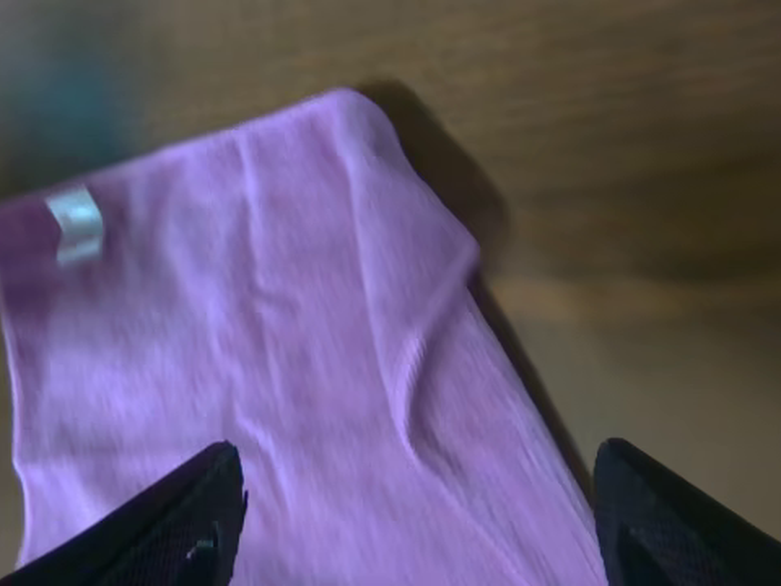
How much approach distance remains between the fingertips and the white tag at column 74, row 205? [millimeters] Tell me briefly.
Around 178 mm to go.
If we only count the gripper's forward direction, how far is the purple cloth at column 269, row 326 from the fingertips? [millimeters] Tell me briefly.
125 mm or so.
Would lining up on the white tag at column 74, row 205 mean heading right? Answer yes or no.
no
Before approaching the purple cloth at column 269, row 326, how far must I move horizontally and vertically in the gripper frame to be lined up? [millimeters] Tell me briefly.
It's 61 mm left and 36 mm down.
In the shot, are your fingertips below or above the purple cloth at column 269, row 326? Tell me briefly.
In the shot, the fingertips are below the purple cloth at column 269, row 326.
